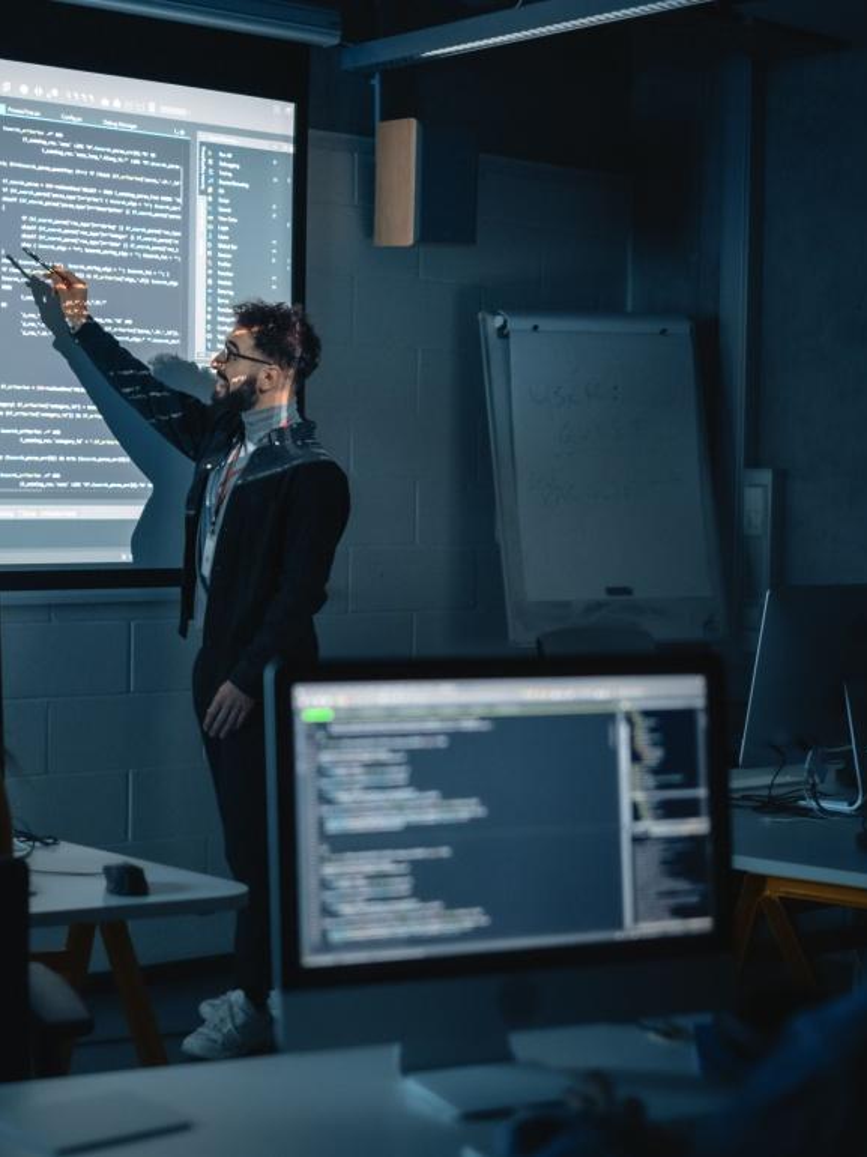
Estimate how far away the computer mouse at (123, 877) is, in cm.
260.7
